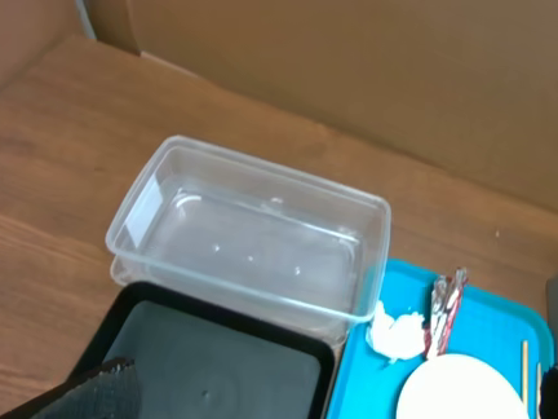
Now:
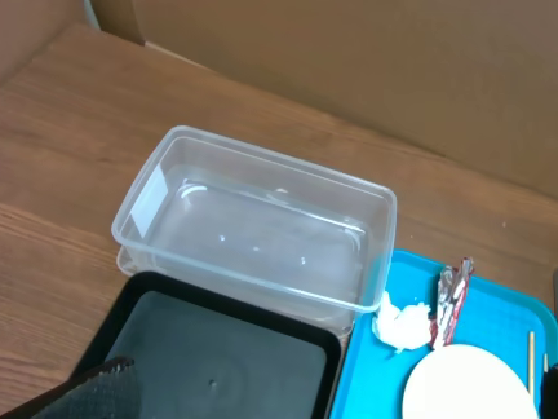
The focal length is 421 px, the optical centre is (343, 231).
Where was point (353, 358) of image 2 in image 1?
[347, 368]
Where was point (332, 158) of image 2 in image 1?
[327, 168]
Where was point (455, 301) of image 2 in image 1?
[448, 311]
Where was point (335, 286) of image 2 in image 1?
[329, 296]
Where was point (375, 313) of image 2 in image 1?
[369, 323]
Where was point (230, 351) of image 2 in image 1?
[224, 361]
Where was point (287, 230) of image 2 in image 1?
[281, 240]
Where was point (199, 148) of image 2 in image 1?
[194, 158]
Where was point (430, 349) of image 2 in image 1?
[424, 359]
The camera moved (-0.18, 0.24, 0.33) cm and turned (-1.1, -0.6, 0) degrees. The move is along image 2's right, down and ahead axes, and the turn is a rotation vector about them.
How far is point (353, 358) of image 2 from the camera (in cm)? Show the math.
Match in image 1: (347, 368)
Lens distortion: small
Corrected for the turn = (347, 368) rotated by (1.1, 0.6, 0) degrees = (351, 359)
Parallax in x = 351 - 353 = -2 px, too small to triangulate
Depth by eye ≈ 54.4 cm
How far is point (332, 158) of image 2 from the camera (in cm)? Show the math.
Match in image 1: (327, 168)
Lens distortion: small
Corrected for the turn = (327, 168) rotated by (1.1, 0.6, 0) degrees = (331, 160)
Parallax in y = 160 - 158 = 2 px, too small to triangulate
Depth by eye ≈ 71.7 cm
